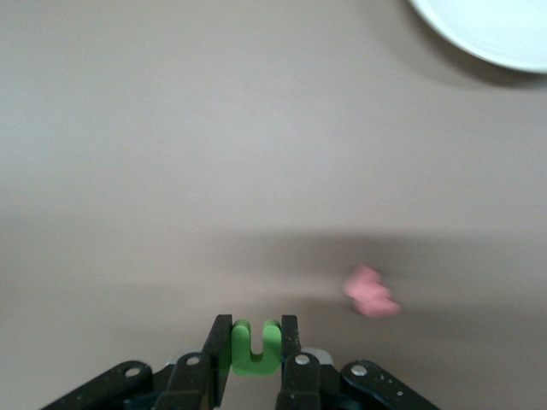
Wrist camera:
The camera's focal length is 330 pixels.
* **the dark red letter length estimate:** 0.042 m
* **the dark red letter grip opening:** 0.027 m
